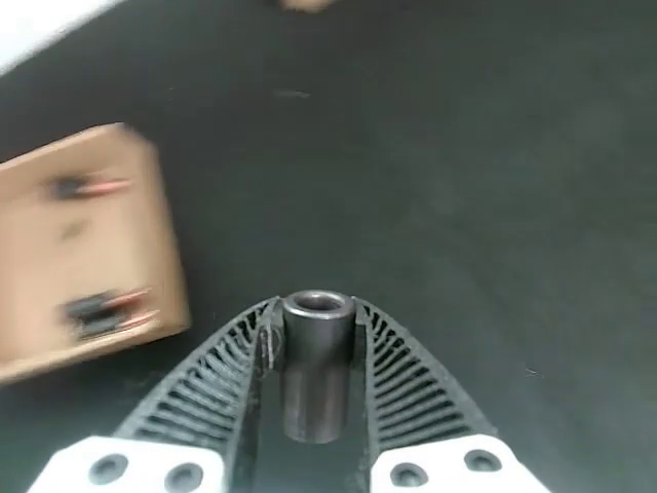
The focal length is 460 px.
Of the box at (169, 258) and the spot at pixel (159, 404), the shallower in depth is the spot at pixel (159, 404).
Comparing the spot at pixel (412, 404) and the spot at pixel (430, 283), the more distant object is the spot at pixel (430, 283).
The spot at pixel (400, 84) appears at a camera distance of 34.4 centimetres.
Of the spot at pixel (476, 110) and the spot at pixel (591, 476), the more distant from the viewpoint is the spot at pixel (476, 110).
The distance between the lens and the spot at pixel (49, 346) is 35.4 centimetres.
